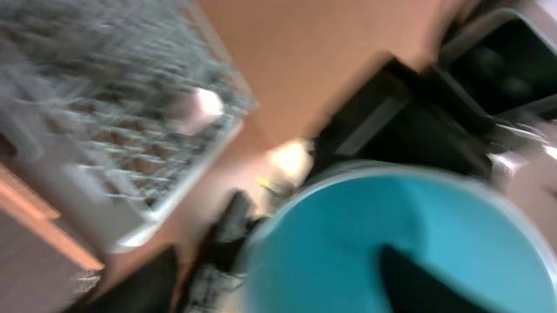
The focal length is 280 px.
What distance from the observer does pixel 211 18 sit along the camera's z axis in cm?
85.7

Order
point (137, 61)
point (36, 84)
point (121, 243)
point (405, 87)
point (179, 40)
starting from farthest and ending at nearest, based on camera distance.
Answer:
point (179, 40), point (137, 61), point (121, 243), point (36, 84), point (405, 87)

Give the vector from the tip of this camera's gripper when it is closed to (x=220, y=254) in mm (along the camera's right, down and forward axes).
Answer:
(-111, 149, 433)

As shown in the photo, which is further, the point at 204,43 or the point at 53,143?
the point at 204,43

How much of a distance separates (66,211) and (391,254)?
0.403m

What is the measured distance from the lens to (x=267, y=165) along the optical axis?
36.26 inches

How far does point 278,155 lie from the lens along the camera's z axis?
1028mm

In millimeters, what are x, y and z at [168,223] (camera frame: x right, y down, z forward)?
(-195, 117, 490)

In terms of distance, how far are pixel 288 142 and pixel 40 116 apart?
77.2 cm

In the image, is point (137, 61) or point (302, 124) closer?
point (137, 61)

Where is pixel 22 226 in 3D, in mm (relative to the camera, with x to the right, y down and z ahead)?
(-288, 78, 312)

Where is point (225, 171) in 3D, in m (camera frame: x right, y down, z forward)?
(-0.135, 0.037, 0.701)

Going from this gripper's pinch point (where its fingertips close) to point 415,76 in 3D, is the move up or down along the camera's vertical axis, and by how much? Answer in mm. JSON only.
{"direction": "up", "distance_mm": 80}

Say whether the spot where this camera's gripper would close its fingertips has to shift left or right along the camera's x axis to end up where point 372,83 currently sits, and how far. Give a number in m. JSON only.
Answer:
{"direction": "right", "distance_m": 0.053}

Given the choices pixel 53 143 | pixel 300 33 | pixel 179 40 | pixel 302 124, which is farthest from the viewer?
pixel 302 124

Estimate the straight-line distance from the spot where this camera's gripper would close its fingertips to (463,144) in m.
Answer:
0.125

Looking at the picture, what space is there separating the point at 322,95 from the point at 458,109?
30.28 inches

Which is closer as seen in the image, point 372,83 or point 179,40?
point 372,83

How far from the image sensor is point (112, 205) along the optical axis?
0.347 m

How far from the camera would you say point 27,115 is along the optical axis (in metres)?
0.310

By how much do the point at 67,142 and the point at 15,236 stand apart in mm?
114

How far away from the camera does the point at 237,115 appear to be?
77.0 cm

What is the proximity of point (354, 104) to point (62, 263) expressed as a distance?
37.9cm

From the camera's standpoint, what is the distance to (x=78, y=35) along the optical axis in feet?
1.502

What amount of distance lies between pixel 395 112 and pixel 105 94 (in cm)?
47.3

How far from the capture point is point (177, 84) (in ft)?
2.062

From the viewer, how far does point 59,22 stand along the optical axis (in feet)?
1.438
